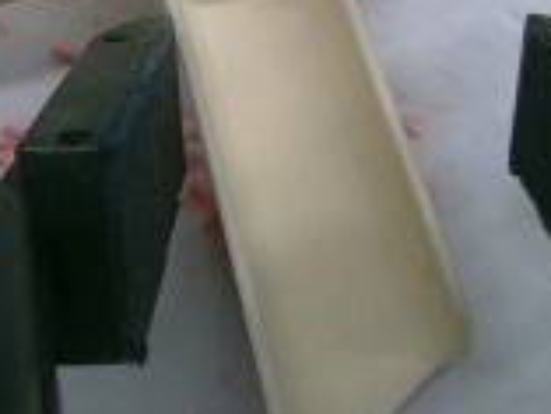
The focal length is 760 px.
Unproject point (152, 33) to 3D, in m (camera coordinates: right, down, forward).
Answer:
(-0.015, -0.022, 0.094)

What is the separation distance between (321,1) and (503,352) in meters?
0.060

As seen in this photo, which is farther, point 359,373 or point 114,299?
point 359,373

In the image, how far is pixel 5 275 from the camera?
64mm

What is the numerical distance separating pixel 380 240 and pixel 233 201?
2.3 centimetres

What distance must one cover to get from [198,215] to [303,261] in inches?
0.69

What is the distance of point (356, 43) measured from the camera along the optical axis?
109 millimetres

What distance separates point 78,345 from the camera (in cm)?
8.0

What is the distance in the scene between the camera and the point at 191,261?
117 millimetres

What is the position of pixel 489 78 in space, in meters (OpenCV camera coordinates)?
(0.035, -0.021, 0.122)

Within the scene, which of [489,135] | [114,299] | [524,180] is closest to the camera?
[114,299]

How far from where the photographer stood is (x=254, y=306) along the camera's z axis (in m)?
0.115

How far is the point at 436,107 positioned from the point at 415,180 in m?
0.013

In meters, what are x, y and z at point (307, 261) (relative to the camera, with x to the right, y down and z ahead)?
(0.005, 0.008, 0.117)

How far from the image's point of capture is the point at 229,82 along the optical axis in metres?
0.121

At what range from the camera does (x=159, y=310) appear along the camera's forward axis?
11.6cm

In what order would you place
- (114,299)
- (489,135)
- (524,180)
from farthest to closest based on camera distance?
(489,135)
(524,180)
(114,299)

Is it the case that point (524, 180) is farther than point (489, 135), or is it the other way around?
point (489, 135)

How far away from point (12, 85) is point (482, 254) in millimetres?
78

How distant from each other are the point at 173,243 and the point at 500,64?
6.0 centimetres

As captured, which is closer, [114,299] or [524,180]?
[114,299]

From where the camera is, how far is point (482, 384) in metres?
0.115

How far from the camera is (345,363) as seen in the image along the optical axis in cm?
11.5
